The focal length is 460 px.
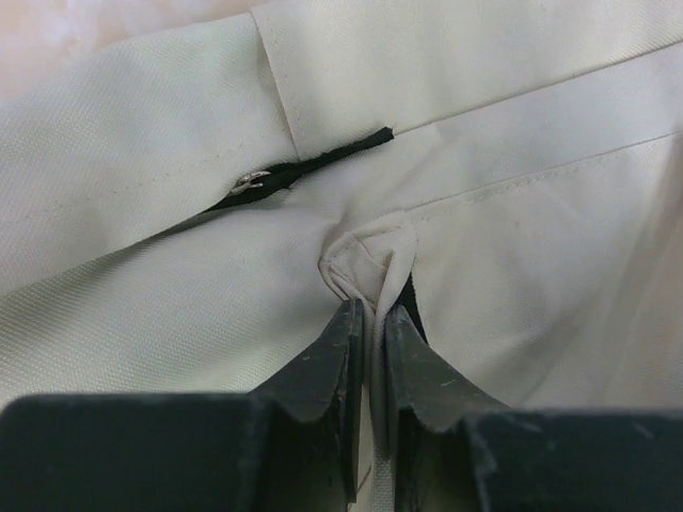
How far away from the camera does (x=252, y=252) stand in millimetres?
143

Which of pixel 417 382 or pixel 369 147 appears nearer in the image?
pixel 417 382

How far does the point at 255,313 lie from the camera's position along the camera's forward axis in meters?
0.142

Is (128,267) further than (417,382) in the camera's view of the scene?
Yes

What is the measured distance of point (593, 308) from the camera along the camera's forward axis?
179mm

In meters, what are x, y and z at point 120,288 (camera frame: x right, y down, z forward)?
(-0.063, 0.009, 0.136)

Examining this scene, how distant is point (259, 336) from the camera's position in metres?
0.143

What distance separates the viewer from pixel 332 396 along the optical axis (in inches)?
3.04

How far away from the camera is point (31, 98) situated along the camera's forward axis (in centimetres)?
12.3

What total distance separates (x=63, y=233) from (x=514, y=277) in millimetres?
146

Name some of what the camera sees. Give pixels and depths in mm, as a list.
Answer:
- black zipper [281,177]: 154 mm

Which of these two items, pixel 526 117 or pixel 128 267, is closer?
pixel 128 267

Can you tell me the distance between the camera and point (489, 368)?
17.0 cm

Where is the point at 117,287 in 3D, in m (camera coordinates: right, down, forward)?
(-0.064, 0.009, 0.136)

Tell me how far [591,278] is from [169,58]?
0.169 meters

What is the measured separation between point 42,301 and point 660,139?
225 millimetres

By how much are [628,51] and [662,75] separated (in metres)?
0.018

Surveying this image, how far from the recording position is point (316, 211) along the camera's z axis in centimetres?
15.4
